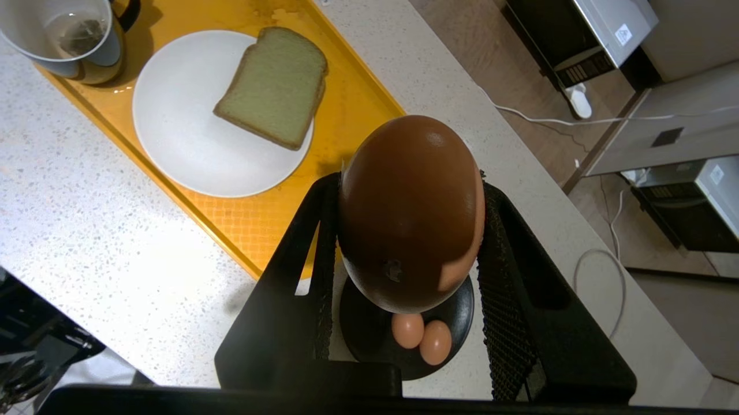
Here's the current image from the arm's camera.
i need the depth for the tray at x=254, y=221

Its depth is about 456 mm.

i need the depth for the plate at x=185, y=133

Its depth is about 436 mm.

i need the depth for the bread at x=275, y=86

Its depth is about 436 mm.

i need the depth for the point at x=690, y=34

Its depth is about 1351 mm.

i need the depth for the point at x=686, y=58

Its depth is about 1415 mm.

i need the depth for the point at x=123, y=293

Its depth is about 413 mm.

